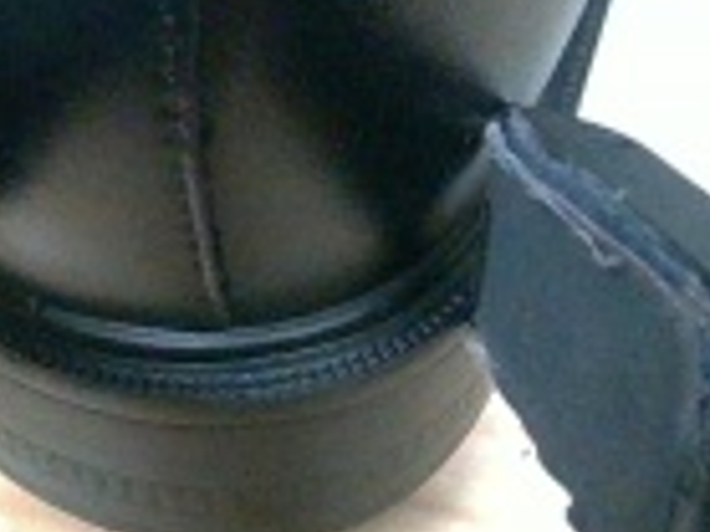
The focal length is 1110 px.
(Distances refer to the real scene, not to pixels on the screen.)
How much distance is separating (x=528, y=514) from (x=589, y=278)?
8.0 centimetres

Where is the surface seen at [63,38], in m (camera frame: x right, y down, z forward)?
(-0.021, -0.017, 0.078)

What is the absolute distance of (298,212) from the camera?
9.1 centimetres

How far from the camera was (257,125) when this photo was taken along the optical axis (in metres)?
0.084

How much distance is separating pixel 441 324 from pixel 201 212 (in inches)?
1.02

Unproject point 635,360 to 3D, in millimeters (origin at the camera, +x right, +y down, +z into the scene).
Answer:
(18, 6, 83)

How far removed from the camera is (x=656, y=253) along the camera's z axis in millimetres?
82

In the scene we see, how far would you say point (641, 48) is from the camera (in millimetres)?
195

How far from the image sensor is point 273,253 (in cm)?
9.3

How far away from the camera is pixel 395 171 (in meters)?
0.093

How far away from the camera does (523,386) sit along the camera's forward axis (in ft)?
0.318

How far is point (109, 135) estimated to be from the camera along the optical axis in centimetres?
8.3

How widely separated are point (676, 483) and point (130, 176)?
4.3 centimetres

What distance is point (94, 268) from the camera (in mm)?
94

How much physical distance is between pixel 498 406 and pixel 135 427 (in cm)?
7.5

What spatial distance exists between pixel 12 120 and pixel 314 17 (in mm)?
25

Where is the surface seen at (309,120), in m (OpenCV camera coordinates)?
(-0.004, -0.011, 0.085)

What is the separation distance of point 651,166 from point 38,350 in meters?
0.052
